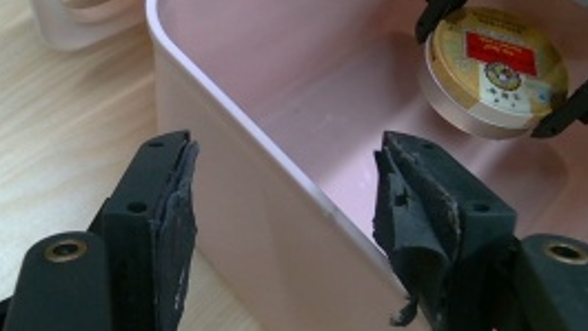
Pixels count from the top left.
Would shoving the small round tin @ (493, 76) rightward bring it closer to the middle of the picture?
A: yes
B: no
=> B
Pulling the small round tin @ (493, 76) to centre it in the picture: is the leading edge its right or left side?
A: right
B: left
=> B
